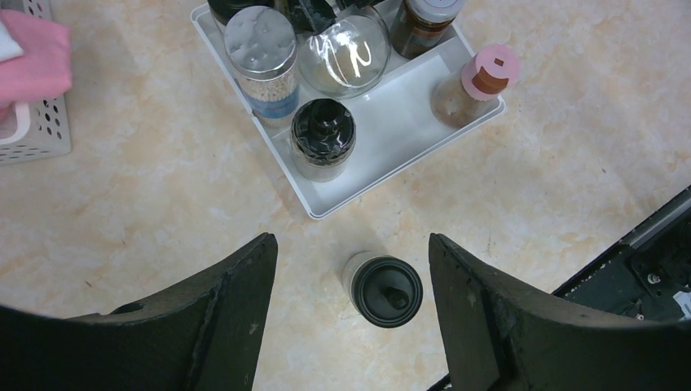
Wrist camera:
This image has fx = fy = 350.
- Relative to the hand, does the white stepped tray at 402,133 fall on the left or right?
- right
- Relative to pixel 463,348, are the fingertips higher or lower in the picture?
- higher
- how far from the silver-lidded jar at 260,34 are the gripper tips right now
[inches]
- approximately 8.2 inches
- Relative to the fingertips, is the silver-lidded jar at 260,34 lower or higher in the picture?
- higher
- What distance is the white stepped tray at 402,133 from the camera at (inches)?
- approximately 17.4 inches
